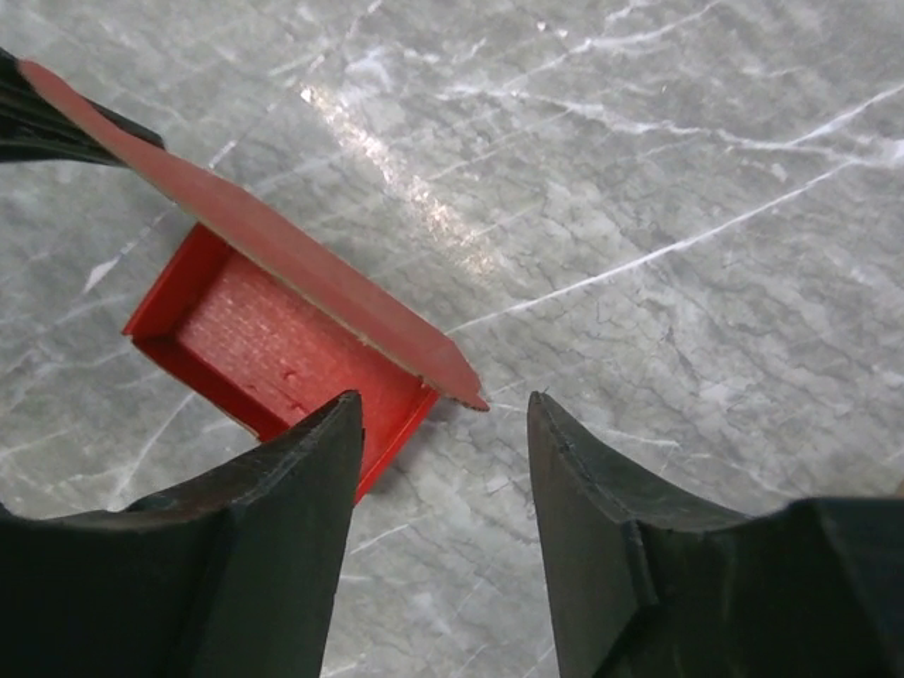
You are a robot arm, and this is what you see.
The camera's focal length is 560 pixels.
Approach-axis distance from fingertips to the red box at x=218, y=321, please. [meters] Something like 0.096 m.
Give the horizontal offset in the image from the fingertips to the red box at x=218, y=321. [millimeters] Best guess: 115 mm to the left.
